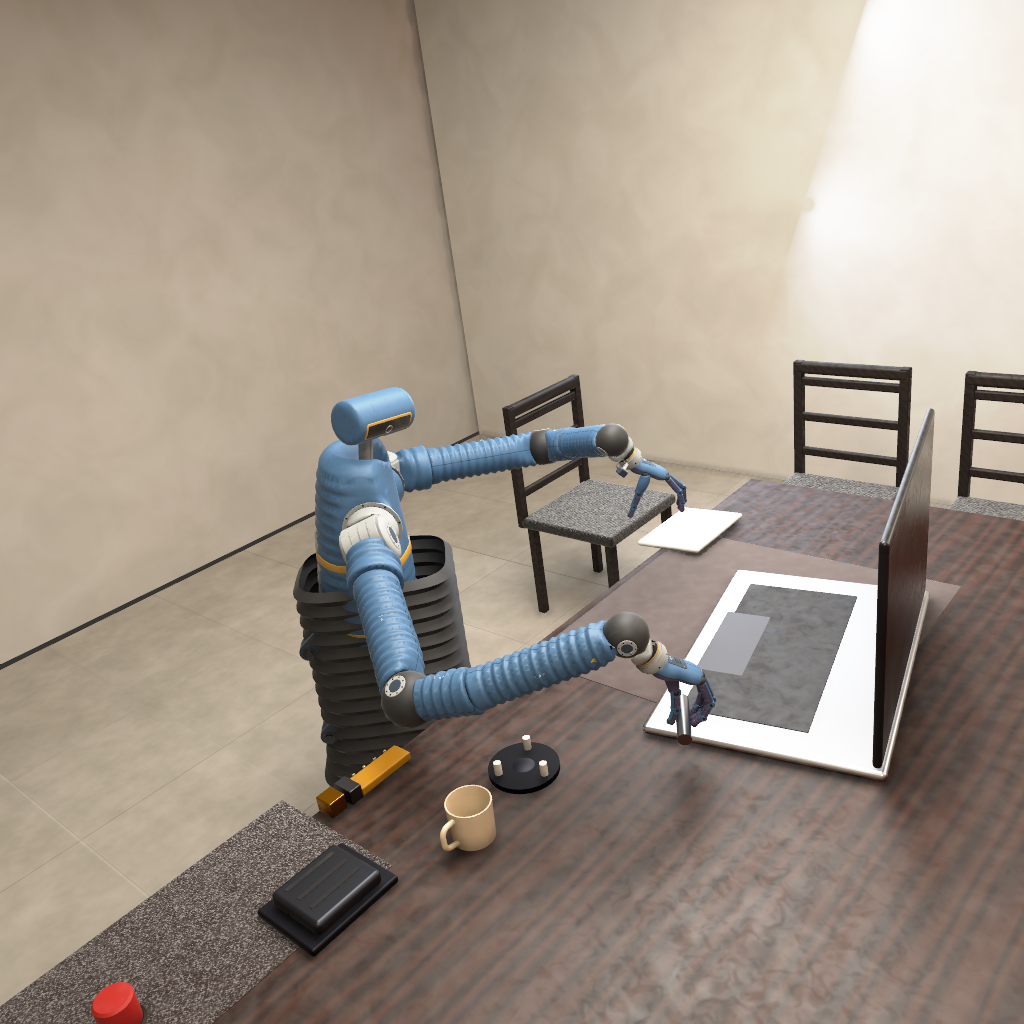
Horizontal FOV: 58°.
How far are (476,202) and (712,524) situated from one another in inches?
136.69

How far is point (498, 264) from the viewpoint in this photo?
5691 mm

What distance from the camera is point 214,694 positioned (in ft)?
12.360

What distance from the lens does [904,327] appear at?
4.277 metres

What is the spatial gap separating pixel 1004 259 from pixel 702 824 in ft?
10.572

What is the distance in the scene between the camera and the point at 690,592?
8.240 feet

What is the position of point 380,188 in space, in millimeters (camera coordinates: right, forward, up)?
(-769, 5444, 1891)

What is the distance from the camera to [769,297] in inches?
182.83

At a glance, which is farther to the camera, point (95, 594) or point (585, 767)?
point (95, 594)

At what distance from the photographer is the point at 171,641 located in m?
4.227

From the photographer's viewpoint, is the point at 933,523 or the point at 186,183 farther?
the point at 186,183

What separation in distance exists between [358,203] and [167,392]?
1.603 metres

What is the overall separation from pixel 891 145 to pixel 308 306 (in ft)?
9.986

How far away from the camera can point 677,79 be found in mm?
4517

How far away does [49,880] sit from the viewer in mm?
2900

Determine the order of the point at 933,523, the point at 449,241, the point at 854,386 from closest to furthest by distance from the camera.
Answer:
the point at 933,523
the point at 854,386
the point at 449,241

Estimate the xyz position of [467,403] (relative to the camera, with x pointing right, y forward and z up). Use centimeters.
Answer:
(-30.2, 631.1, 73.5)

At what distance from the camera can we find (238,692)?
147.94 inches

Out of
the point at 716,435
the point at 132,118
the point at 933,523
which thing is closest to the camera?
the point at 933,523

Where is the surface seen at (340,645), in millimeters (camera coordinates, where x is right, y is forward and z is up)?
(-463, 2514, -360)

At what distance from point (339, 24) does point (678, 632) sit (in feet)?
13.858

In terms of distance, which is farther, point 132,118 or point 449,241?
point 449,241

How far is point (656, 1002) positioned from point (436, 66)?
5258mm
